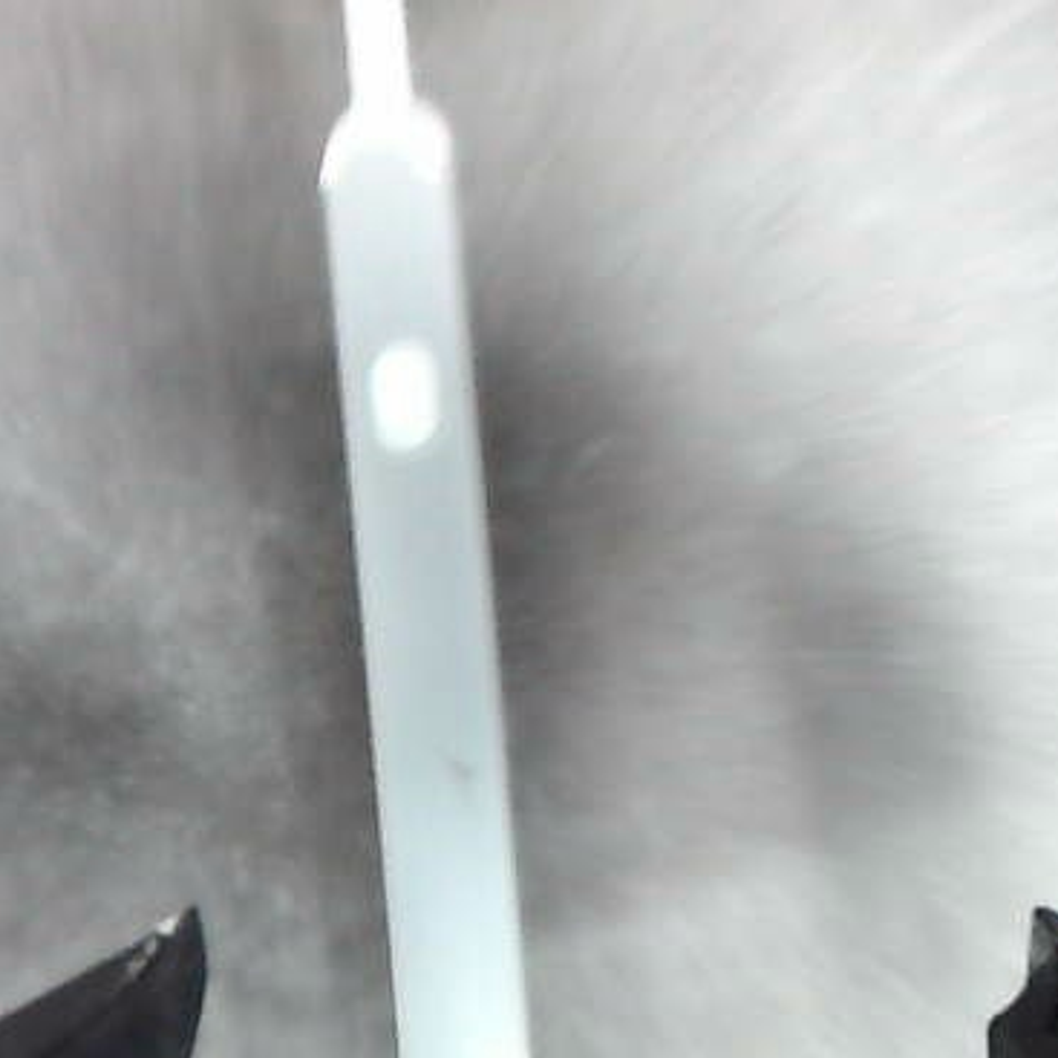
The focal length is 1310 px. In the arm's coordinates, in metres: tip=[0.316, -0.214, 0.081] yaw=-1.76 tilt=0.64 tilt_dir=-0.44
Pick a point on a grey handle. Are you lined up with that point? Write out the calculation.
Grey handle: at (436, 722)
Going straight down, the gripper lands at: (535, 985)
Gap right in the image ≈ -0.017 m
Gap up in the image ≈ 0.036 m
Image right, in the arm's axes = (cos(yaw), sin(yaw)) = (cos(-1.76), sin(-1.76)) = (-0.188, -0.982)
Image up, in the arm's axes = (-sin(yaw), cos(yaw)) = (0.982, -0.188)
Move = gap right × image right + gap up × image up = -0.017 × (-0.188, -0.982) + 0.036 × (0.982, -0.188) = (0.039, 0.010) m
Goal = tip + move = (0.316, -0.214) + (0.039, 0.010) = (0.355, -0.204) m
Length of the move = √(0.039² + 0.010²) = 0.040 m
Lined up (within 0.02 m)? 0.040 ≥ 0.02, so no
